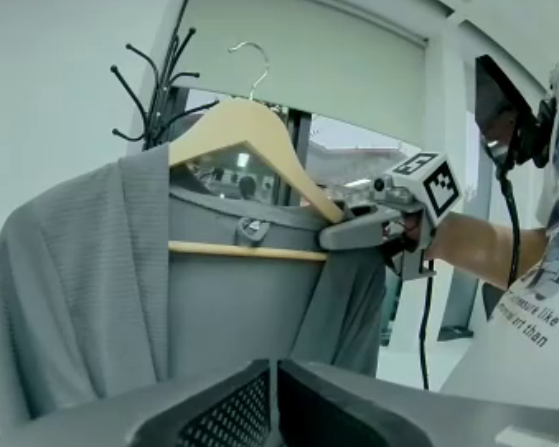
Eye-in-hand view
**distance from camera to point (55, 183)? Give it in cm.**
approx. 85.0 centimetres

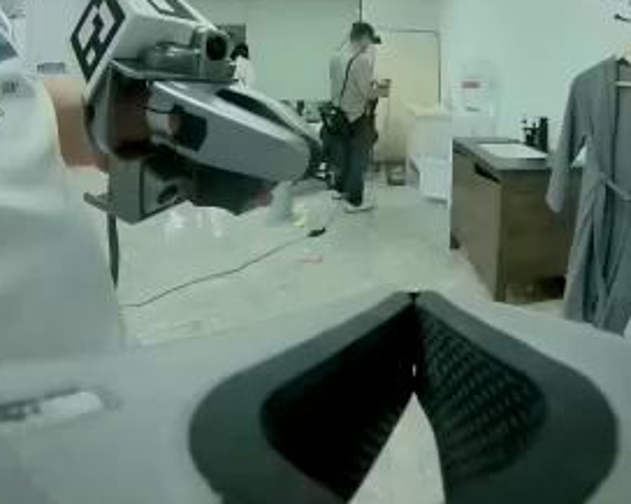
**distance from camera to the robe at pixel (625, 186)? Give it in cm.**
approx. 77.0 centimetres

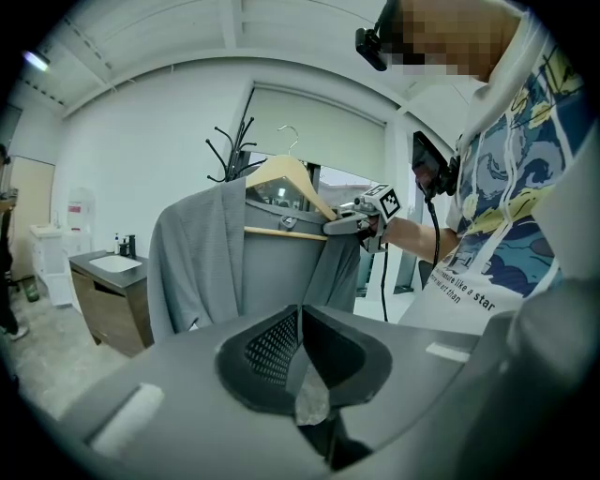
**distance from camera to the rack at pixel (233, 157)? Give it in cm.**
approx. 69.6 centimetres

